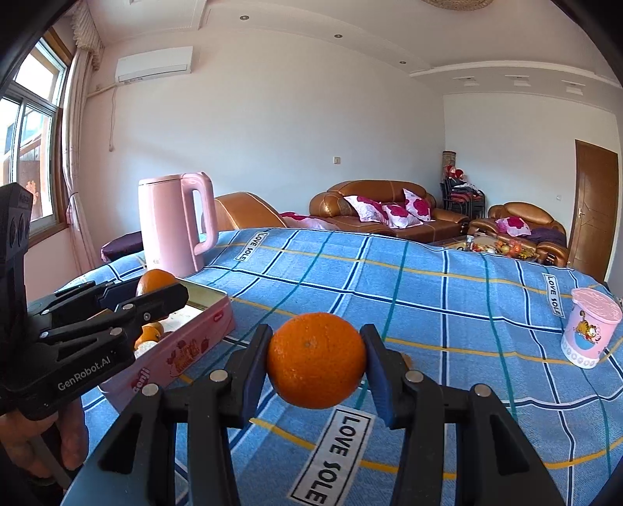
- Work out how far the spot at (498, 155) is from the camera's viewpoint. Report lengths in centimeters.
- 279cm.
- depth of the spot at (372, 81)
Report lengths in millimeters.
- 2550mm.
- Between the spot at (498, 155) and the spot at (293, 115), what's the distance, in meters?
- 3.37m.
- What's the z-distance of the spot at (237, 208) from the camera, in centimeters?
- 127cm.
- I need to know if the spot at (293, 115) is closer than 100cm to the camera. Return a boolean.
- False
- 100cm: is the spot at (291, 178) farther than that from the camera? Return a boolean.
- True
